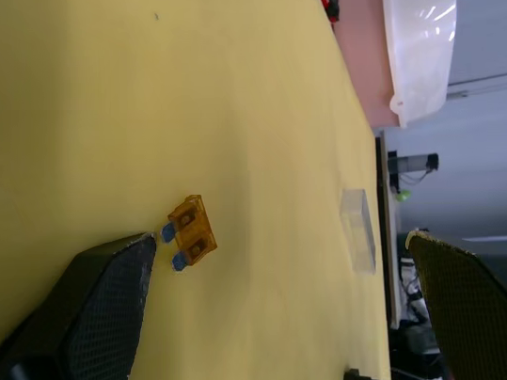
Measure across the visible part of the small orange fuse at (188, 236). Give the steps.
Physical size ≈ 1.7 cm
Endpoints: (175, 207), (199, 260)
Size in the image = √((199 - 175)² + (260 - 207)²) = 58 px
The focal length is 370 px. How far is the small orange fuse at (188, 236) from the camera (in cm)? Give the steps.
Depth = focal length × physical size / size in the image = 370 × 1.7 / 58 = 10.8 cm
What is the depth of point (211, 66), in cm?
14.8
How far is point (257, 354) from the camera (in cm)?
15.2
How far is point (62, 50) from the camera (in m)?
0.085
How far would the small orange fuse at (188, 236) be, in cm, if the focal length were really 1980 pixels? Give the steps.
Depth = focal length × physical size / size in the image = 1980 × 1.7 / 58 = 58.0 cm
